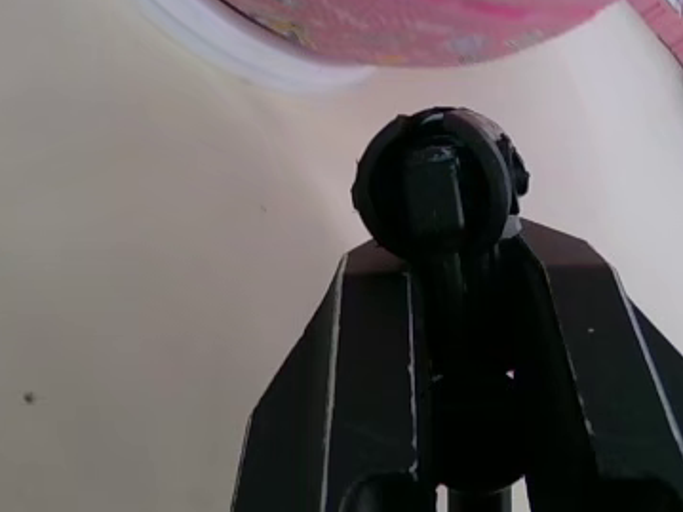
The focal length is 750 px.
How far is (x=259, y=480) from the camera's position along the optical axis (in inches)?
2.52

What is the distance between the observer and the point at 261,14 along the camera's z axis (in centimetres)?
18.4

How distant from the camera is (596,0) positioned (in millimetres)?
175

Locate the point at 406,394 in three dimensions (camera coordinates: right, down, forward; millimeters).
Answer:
(6, 12, 66)

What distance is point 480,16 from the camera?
166 mm

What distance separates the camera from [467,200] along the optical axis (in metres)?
0.081

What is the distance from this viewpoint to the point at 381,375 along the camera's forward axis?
0.068 meters

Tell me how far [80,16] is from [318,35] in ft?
0.198

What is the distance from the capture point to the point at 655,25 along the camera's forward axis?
55.0cm

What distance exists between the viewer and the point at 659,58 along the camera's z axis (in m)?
0.537

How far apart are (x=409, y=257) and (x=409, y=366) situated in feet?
0.058

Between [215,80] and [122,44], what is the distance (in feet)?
0.091

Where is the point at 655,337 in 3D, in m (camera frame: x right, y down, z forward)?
(0.030, 0.008, 0.069)

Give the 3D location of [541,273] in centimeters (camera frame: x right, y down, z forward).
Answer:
(2.1, 0.2, 7.8)

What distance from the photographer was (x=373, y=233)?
0.084m
